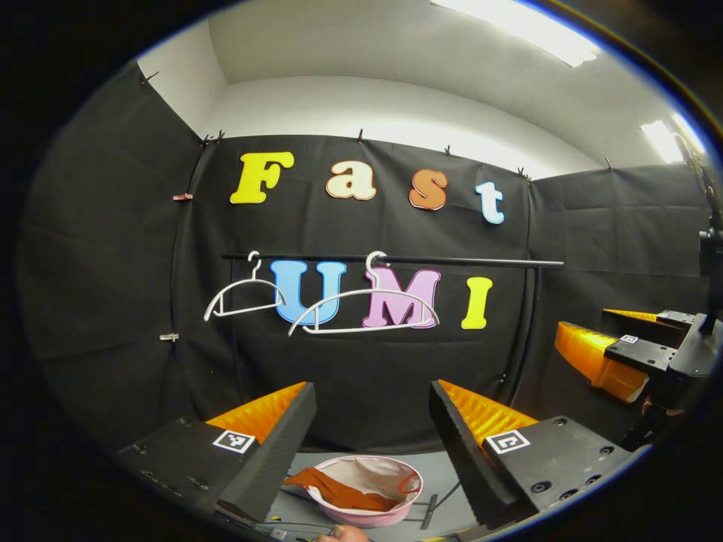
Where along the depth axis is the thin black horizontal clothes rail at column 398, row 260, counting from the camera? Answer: 51.9 cm
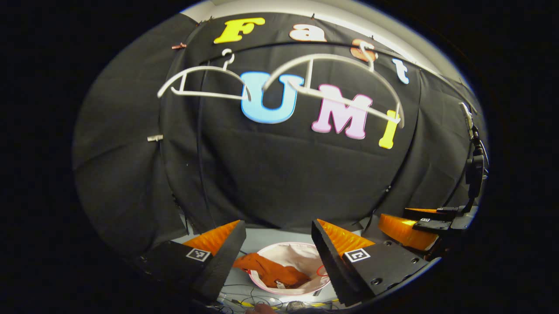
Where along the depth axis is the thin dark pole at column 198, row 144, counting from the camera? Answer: 49.1 cm
